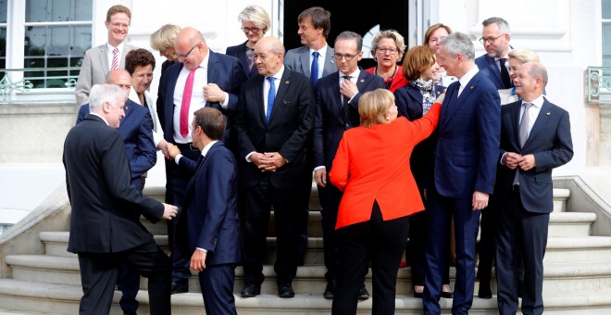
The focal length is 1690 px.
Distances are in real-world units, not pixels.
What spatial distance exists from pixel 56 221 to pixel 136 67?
262 cm

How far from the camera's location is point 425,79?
1266 cm

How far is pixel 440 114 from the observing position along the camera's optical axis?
12.0m

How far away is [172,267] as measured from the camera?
12656 millimetres

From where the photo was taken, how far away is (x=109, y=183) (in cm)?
1082

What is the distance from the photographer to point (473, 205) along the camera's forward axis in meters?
11.6

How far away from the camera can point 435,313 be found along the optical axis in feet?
39.3

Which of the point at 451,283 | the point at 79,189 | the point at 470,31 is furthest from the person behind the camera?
the point at 470,31

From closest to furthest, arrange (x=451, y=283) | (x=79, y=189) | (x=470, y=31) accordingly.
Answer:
1. (x=79, y=189)
2. (x=451, y=283)
3. (x=470, y=31)

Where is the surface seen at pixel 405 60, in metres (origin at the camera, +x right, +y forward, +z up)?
(0.75, 12.67, 0.73)

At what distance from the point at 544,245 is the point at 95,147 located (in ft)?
11.1

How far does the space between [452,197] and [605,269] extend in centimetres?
210

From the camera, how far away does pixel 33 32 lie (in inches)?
811

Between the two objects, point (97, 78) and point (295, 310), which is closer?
point (295, 310)

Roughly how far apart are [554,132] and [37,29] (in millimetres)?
10055

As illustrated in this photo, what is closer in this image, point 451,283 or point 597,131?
point 451,283

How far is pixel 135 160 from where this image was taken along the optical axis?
1252 cm

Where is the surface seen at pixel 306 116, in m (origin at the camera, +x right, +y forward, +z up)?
(0.01, 12.64, 0.31)

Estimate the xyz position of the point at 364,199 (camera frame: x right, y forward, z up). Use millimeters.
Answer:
(380, 10937, -273)

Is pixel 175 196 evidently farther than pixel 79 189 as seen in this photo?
Yes

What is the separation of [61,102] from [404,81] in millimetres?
6936

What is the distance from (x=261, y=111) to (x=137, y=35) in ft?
20.4

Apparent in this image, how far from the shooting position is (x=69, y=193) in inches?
452
